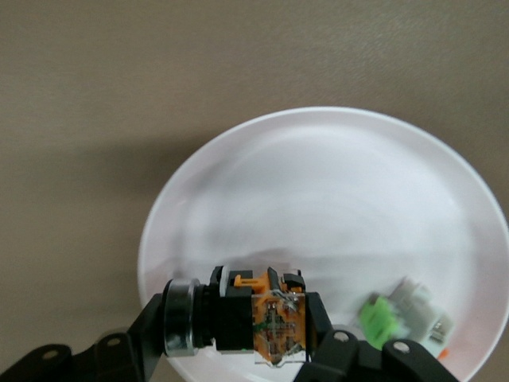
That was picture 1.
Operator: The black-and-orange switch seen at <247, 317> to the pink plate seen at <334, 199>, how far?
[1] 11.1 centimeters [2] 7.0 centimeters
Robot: 2
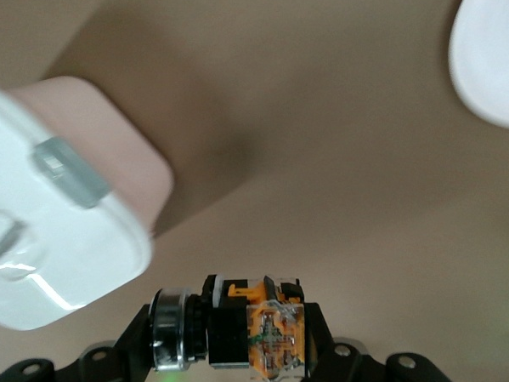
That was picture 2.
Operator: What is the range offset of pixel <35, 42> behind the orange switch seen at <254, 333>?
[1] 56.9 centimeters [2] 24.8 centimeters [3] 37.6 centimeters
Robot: 2
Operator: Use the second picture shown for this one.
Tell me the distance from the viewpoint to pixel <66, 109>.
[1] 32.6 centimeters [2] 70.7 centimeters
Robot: 1
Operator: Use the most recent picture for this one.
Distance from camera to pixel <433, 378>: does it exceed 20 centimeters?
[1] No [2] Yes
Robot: 1
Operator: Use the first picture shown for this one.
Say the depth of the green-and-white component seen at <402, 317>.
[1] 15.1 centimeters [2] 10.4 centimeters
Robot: 1
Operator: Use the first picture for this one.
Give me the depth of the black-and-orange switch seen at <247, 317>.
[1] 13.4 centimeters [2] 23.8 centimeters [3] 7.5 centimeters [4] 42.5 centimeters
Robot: 1
